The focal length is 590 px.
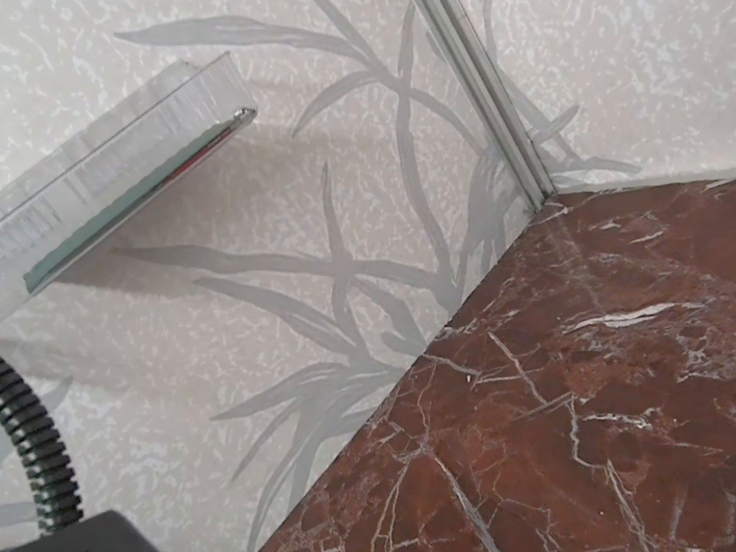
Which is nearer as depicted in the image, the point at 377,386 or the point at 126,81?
the point at 126,81

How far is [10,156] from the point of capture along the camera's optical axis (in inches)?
21.35

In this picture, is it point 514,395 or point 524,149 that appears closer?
point 514,395

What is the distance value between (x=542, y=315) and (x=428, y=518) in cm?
23.3

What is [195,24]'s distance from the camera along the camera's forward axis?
0.621 meters

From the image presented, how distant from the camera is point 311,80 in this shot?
68.7cm

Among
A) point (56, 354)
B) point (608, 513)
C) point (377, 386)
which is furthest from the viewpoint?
point (377, 386)

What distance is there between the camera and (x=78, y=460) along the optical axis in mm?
578

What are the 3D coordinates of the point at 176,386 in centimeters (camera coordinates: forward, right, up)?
(62.4, -20.6, -11.2)

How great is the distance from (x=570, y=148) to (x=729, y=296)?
0.336 metres

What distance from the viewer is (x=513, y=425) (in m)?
0.523

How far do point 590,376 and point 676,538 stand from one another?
0.164 metres

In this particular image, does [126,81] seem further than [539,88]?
No

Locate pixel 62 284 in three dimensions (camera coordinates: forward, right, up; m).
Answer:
(0.568, -0.297, -0.009)

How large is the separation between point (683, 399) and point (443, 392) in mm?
238

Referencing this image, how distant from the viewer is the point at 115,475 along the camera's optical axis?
596 mm

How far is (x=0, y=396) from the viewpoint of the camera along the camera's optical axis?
0.141 m

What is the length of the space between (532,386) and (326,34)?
0.433m

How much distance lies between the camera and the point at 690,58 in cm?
59.9

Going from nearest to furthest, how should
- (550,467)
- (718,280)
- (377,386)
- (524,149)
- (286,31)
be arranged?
(550,467) < (718,280) < (286,31) < (377,386) < (524,149)

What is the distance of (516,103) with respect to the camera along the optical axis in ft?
2.599

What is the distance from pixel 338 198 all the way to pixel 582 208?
0.293m

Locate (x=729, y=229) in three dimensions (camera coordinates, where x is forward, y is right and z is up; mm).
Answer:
(546, 326, 38)
